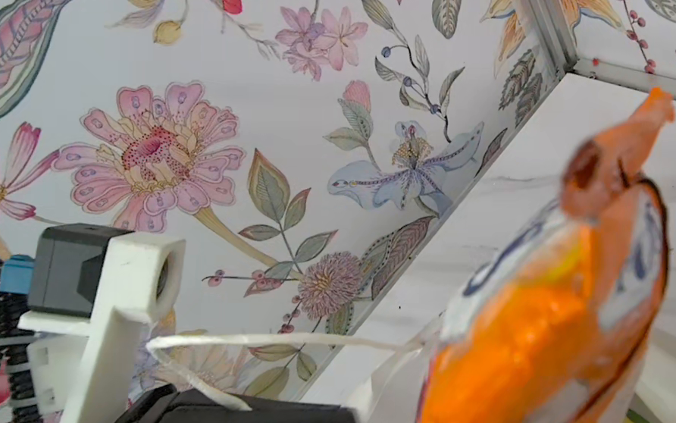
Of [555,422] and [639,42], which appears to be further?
[639,42]

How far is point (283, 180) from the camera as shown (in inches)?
23.55

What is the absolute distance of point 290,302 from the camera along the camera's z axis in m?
0.66

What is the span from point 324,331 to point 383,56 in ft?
1.13

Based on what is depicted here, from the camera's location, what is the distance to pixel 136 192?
536 mm

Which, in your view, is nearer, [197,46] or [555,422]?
[555,422]

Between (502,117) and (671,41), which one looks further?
(502,117)

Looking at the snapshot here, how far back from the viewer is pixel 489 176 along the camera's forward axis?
2.116 feet

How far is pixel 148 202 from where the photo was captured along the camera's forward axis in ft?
1.79

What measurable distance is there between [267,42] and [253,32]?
1.7cm

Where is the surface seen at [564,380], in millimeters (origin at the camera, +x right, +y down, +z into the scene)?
(40, 28, 85)

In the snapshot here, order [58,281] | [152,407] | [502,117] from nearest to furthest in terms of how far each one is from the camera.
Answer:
[58,281]
[152,407]
[502,117]

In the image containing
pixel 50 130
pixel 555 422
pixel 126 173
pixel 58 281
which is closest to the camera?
pixel 555 422

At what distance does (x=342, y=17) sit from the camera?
1.817 feet

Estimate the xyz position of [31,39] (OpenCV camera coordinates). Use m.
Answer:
(-0.233, -0.130, 0.457)

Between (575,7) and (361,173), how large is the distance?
356mm

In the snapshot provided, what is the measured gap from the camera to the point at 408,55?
1.990ft

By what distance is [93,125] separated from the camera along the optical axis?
1.639 ft

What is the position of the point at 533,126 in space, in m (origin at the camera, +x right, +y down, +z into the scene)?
(0.265, -0.109, 0.644)

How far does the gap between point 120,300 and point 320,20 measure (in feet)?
1.28

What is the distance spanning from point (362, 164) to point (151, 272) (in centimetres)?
42.7

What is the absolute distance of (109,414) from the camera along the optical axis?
0.799 feet

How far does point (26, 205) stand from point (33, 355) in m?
0.30
